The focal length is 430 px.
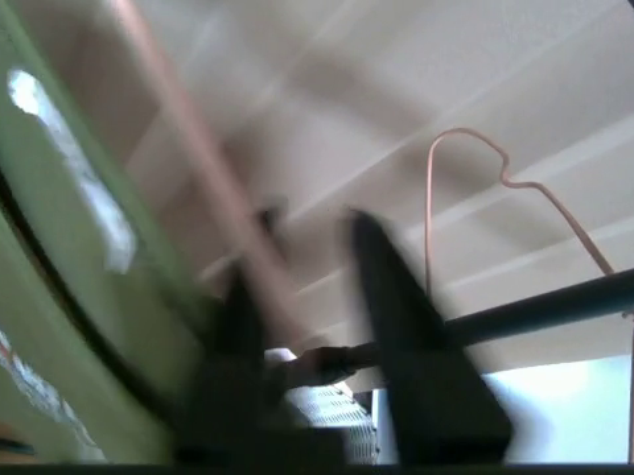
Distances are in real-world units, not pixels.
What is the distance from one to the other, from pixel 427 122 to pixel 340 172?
13.2 cm

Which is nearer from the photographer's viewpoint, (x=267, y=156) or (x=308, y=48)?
(x=308, y=48)

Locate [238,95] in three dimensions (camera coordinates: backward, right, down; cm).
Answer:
(-47.9, -8.8, -15.9)

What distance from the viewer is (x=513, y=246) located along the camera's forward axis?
2.353ft

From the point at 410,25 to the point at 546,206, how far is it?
0.356 metres

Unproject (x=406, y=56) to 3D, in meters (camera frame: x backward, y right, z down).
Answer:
(-0.419, 0.085, -0.174)

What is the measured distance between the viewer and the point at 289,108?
0.489 meters

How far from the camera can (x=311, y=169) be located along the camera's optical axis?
1.886 feet

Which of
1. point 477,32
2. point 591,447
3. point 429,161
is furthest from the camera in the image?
point 591,447

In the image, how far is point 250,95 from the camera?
0.477 meters

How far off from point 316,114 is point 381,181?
0.143 meters

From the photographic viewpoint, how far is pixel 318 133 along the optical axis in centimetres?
52.0

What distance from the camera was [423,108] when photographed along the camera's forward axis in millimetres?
478

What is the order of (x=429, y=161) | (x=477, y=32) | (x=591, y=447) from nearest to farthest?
(x=477, y=32) < (x=429, y=161) < (x=591, y=447)

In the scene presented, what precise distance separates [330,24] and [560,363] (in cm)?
90.3

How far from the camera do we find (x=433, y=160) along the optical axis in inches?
21.55

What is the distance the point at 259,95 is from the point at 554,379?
2.928ft

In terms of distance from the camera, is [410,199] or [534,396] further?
[534,396]

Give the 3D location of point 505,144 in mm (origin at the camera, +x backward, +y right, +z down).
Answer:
(-520, 219, -109)

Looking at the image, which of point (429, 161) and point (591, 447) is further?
point (591, 447)

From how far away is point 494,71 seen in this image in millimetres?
428

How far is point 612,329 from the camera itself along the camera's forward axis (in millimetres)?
830

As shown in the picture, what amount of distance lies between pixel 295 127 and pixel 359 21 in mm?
152
